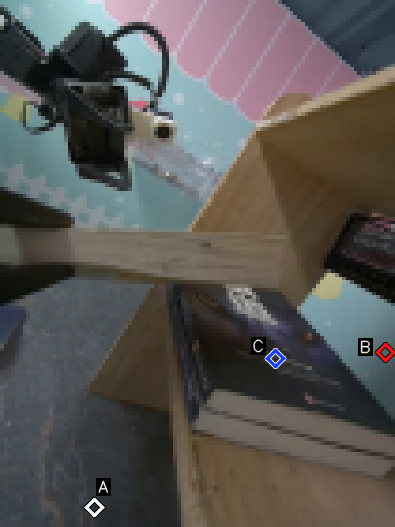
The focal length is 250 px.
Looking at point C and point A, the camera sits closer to point C.
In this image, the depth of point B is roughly 40.2 cm.
